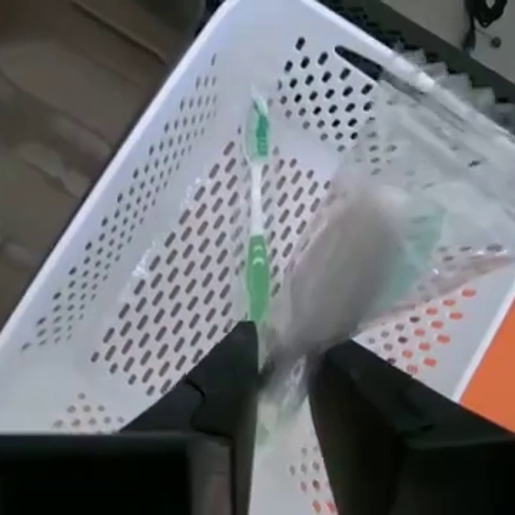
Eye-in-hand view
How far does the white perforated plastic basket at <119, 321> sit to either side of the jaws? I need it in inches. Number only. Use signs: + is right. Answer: -2.7
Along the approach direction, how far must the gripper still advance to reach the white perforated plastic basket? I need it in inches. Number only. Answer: 4.4
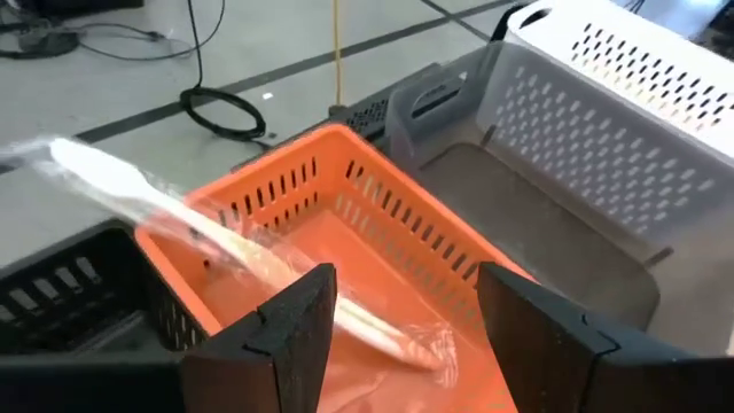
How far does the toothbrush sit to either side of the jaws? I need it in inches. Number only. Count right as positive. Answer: -4.2
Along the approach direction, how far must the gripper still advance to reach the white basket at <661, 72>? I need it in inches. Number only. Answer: 9.7
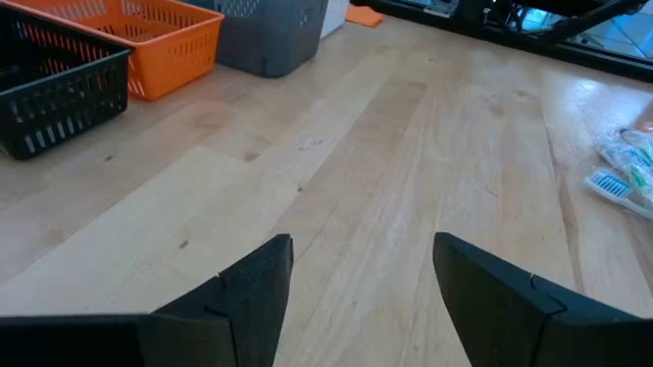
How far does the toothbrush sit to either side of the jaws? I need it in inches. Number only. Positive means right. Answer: +8.6
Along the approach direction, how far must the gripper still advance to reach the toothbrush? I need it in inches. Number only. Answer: 6.3
